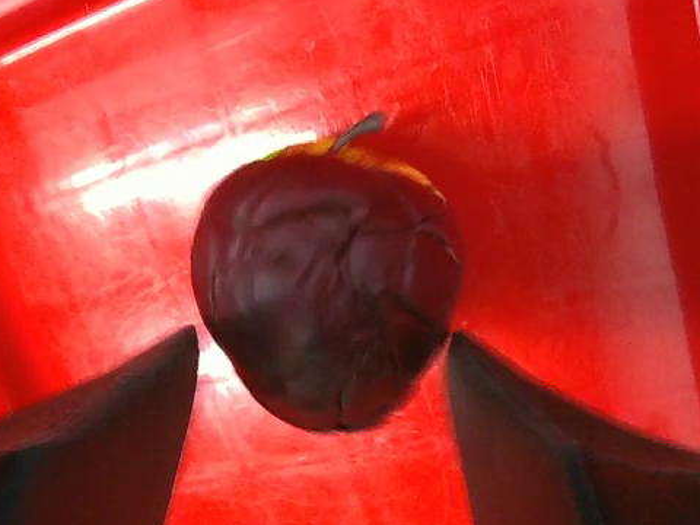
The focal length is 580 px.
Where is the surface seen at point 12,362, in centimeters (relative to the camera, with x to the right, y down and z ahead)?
(-12.6, 3.7, 21.0)

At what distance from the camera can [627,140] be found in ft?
0.499

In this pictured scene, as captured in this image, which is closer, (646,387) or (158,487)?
(158,487)

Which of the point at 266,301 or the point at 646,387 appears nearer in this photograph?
the point at 266,301

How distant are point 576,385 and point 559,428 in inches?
3.94

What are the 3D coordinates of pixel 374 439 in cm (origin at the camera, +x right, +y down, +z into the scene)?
(0.8, 6.0, 19.2)

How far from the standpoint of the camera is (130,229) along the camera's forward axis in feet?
0.608

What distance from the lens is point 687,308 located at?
0.162 meters

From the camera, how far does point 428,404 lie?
0.605 feet

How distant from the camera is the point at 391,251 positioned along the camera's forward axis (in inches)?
4.63

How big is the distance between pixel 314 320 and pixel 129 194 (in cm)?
9.7

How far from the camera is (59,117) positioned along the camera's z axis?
0.178m

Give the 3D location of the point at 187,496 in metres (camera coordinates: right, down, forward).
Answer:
(-0.061, 0.088, 0.213)

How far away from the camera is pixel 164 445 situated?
0.111 m

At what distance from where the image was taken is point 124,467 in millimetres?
92

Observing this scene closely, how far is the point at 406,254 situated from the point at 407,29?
70mm

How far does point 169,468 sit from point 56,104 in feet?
0.403

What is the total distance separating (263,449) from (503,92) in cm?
14.1

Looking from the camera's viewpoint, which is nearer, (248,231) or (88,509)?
(88,509)

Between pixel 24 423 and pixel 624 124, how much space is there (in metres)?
0.151

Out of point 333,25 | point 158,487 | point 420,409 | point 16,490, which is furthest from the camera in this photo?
point 420,409

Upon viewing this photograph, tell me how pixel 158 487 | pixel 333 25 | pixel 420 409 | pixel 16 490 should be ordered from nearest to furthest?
1. pixel 16 490
2. pixel 158 487
3. pixel 333 25
4. pixel 420 409

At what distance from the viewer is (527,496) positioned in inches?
2.99
